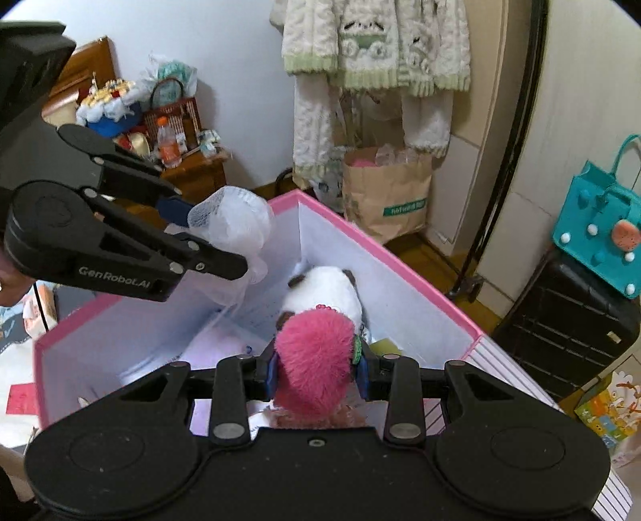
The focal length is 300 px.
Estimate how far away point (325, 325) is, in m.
0.119
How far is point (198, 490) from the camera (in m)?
0.040
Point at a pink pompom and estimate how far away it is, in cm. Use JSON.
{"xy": [315, 342], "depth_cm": 11.4}
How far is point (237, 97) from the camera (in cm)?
110.0
